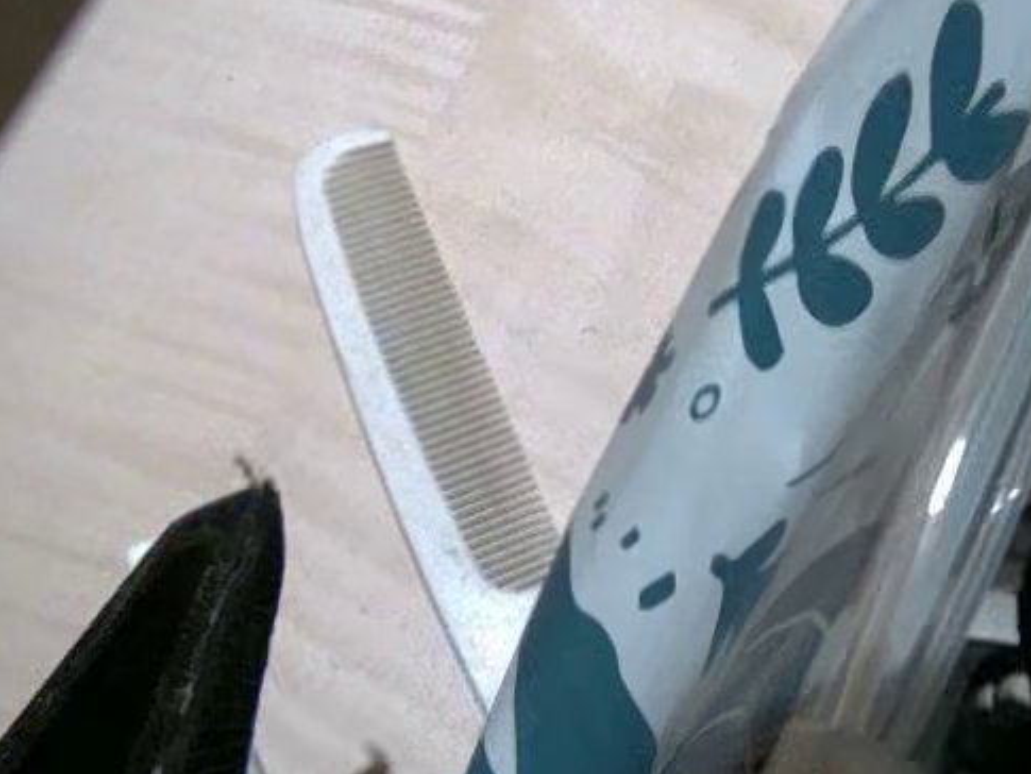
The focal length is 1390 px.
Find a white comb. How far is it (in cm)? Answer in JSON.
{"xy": [426, 385], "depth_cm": 26.9}
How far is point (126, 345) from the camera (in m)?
0.271
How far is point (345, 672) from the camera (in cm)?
25.8
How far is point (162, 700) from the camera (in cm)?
10.1
